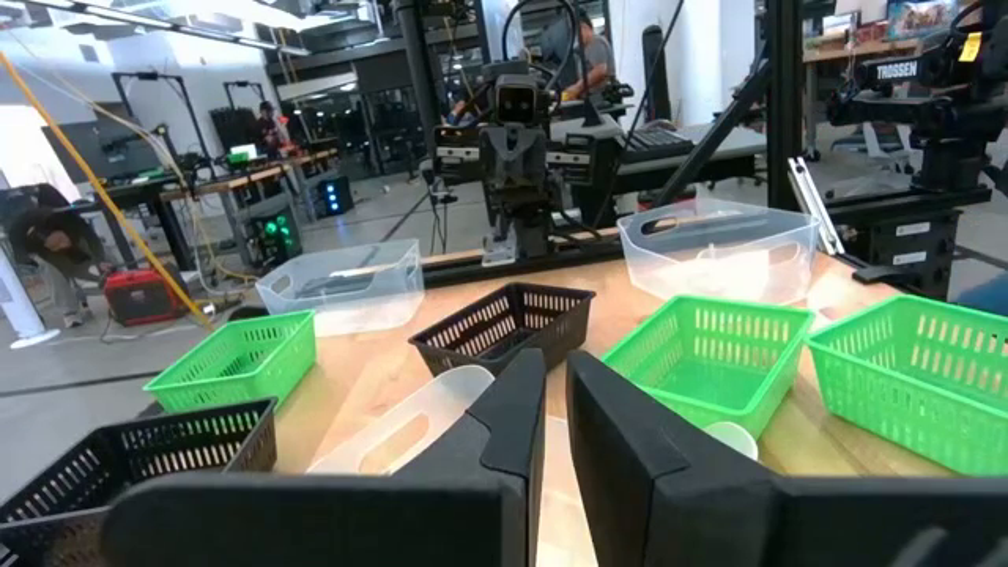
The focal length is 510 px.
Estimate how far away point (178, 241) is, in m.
4.25
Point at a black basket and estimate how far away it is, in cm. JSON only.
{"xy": [529, 315], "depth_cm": 56.4}
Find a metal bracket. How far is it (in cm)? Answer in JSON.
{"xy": [807, 191], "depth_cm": 66.6}
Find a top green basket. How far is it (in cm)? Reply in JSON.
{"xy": [249, 353], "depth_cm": 58.8}
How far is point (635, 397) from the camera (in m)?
0.08
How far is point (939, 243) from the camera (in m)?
0.73
